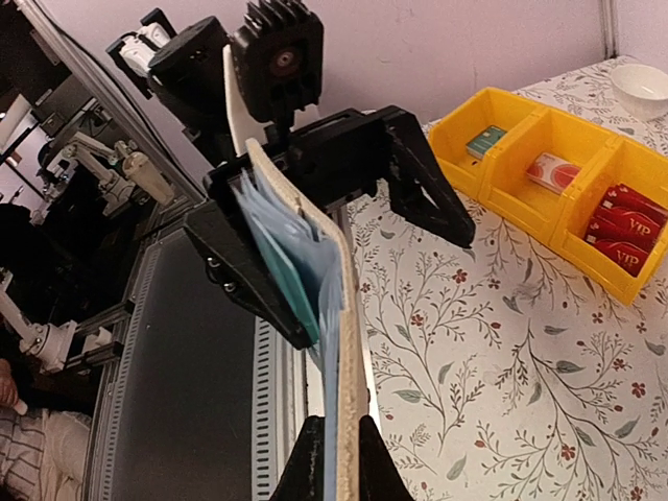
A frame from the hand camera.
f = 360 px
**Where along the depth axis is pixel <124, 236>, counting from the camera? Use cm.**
Approximately 306.8 cm.

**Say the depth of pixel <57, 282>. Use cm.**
251.6 cm or so.

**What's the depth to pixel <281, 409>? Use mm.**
421 mm from the camera.

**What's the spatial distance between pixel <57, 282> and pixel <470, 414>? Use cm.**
Approximately 343.5 cm.

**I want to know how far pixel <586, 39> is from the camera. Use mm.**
551 mm or so.

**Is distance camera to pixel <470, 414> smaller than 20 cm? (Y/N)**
N

